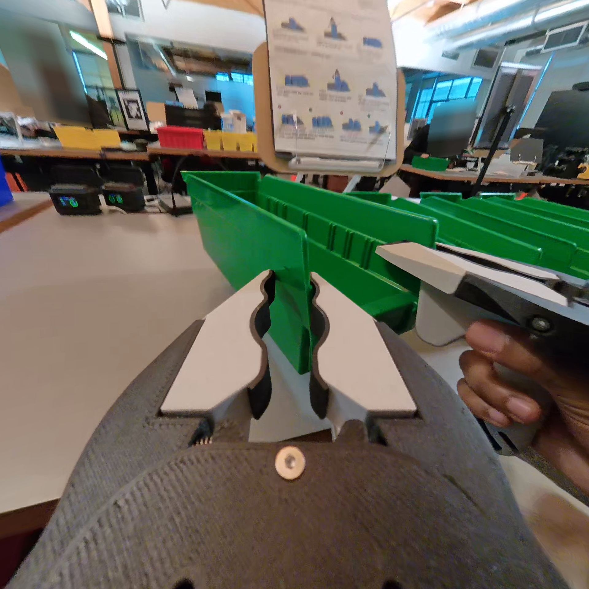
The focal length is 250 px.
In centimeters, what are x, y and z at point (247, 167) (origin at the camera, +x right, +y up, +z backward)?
(-35.0, 94.8, -183.8)

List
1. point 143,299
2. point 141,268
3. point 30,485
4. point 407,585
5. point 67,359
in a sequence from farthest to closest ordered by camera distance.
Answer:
point 141,268
point 143,299
point 67,359
point 30,485
point 407,585

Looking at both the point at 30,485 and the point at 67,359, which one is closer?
the point at 30,485

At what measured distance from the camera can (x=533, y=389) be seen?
5.35 inches

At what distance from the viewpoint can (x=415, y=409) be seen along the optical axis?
0.211 ft

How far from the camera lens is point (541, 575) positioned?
0.132 ft

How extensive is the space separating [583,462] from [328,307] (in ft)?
0.521

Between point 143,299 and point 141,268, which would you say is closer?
point 143,299

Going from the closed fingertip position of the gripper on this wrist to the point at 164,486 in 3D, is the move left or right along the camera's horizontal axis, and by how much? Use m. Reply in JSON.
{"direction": "left", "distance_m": 0.025}

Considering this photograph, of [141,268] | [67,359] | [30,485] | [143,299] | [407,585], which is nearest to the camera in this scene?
[407,585]

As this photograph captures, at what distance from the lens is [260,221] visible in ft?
0.496

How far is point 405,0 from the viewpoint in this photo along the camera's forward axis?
4793 mm

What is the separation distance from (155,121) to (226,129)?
1.735 m

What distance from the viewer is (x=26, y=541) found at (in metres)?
0.155

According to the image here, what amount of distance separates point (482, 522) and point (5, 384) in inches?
12.33

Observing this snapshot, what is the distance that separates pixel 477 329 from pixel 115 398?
10.25 inches

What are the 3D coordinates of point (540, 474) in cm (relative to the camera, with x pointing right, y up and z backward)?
(17.9, -13.0, -17.9)

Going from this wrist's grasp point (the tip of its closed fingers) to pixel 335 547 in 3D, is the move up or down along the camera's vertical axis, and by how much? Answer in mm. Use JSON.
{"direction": "down", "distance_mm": 55}

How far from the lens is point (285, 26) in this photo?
477 millimetres

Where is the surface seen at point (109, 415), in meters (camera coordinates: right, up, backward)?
(-0.047, -0.030, -0.062)

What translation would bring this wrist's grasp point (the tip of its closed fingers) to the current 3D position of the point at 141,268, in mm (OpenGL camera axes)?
(-231, 25, -220)

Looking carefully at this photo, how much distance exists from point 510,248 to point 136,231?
0.607m

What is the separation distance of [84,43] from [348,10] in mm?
6903

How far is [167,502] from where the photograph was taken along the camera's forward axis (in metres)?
0.045

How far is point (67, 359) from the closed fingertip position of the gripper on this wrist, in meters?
0.233

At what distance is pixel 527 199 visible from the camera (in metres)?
0.543

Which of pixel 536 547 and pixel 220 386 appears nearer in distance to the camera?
pixel 536 547
